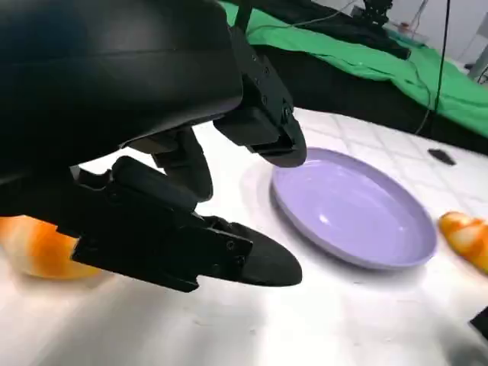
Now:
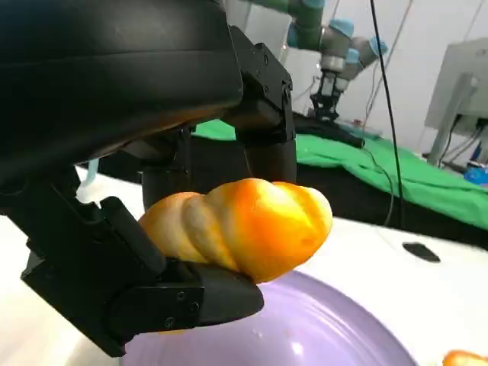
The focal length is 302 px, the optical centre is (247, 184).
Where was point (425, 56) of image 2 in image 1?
out of view
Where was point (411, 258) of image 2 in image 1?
[433, 161]
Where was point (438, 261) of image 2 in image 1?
[454, 164]
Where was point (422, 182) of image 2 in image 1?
[457, 99]
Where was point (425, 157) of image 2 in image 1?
[467, 68]
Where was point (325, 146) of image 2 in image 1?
[375, 58]
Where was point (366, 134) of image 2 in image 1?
[412, 42]
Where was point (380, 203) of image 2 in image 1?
[416, 115]
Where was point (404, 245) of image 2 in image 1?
[429, 150]
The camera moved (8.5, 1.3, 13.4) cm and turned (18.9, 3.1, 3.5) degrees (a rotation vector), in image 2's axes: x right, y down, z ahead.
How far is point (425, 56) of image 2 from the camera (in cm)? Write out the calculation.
Same point in image 1: out of view, so can't triangulate
Depth by eye ≈ 166.0 cm
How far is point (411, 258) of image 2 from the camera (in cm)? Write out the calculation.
Same point in image 1: (433, 161)
Lens distortion: small
Without the rotation = (433, 161) rotated by (-18.9, -3.1, -3.5) degrees = (416, 250)
Shift in y = 250 − 258 = -8 px, too small to triangulate
Depth by eye ≈ 44.7 cm
